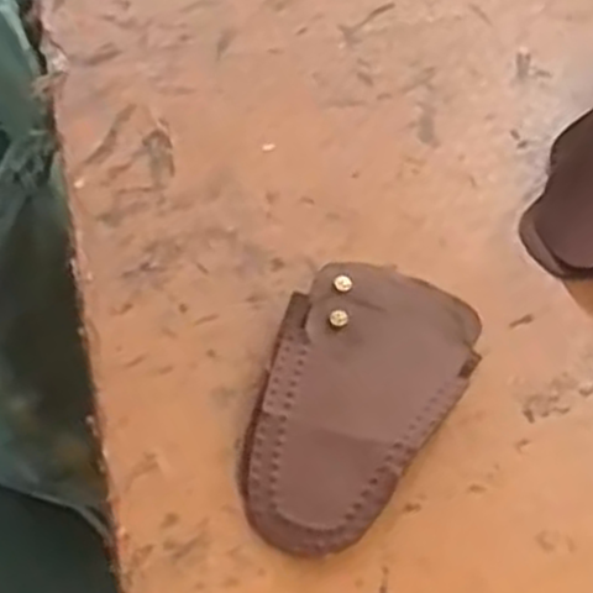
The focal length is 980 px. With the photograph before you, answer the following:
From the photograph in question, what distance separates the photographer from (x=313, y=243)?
0.53 m

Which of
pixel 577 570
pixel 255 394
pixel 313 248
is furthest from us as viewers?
pixel 313 248

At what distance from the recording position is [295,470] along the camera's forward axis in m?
0.45

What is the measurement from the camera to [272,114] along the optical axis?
58.3 cm

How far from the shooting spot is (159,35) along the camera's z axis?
631mm

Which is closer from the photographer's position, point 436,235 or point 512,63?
point 436,235

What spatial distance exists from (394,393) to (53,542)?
0.82 m

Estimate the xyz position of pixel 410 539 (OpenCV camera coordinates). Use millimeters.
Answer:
(50, 105, 435)

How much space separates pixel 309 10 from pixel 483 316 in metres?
0.26

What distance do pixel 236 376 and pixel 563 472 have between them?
0.529 feet

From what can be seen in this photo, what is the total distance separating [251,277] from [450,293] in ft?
0.34

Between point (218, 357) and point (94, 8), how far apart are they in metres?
0.29

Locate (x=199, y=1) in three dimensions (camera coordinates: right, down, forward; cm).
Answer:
(-6.4, -19.4, 64.7)

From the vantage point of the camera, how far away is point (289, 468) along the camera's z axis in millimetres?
448

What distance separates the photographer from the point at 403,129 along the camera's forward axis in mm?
584

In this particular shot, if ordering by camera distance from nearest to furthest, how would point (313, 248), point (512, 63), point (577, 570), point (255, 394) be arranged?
point (577, 570) < point (255, 394) < point (313, 248) < point (512, 63)

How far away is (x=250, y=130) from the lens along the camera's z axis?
575 millimetres

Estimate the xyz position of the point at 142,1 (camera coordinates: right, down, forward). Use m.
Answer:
(-0.100, -0.194, 0.650)

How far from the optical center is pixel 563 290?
51.0 cm

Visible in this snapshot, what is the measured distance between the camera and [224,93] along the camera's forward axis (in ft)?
1.96

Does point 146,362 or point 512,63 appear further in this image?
point 512,63

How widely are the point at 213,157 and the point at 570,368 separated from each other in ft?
0.76

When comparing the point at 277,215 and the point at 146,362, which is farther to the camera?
the point at 277,215
